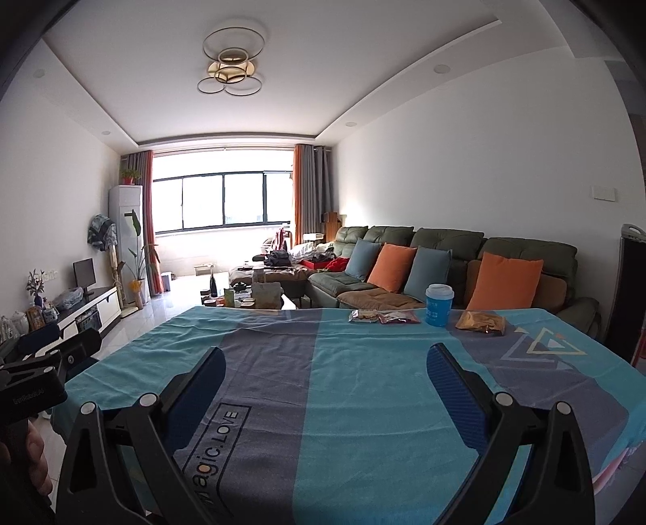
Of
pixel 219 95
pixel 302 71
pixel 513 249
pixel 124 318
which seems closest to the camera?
pixel 513 249

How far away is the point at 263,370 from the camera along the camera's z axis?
33.0cm

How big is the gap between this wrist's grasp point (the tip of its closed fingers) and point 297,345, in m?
0.295

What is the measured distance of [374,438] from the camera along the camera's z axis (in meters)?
0.203

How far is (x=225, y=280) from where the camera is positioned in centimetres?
423.4

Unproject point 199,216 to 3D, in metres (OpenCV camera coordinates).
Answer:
(-2.678, -1.344, 4.671)

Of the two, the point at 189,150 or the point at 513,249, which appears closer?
the point at 513,249

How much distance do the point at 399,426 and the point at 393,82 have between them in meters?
2.675

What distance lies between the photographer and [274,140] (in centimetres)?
347.8

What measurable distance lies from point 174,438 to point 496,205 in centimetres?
198.3

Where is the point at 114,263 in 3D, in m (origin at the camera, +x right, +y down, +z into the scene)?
(-2.777, -0.206, 2.391)

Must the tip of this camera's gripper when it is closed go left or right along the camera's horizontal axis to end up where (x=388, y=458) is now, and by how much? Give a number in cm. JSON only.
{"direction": "right", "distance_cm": 5.6}

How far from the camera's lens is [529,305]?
93.7 cm

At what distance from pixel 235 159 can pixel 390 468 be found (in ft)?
16.624

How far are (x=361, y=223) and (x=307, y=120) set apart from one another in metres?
1.665

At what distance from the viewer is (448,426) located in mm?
204

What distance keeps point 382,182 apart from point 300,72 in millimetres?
1608

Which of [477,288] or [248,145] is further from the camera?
[248,145]

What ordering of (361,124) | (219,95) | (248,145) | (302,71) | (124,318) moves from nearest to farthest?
(302,71), (219,95), (124,318), (361,124), (248,145)

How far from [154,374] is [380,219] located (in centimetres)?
288.5

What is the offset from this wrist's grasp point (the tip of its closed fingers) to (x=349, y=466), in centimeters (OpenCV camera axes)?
(2.0, 12.6, 4.1)

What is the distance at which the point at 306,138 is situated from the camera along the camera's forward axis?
3.517 metres

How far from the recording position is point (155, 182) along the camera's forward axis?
4.020 m

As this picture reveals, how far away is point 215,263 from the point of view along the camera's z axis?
4884mm

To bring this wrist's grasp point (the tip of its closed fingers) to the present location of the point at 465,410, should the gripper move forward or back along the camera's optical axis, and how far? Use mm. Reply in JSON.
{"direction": "back", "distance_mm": 62}

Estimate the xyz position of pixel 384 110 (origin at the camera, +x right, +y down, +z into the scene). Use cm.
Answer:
(72.5, -207.5, 247.9)

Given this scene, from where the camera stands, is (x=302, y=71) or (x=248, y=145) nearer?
(x=302, y=71)
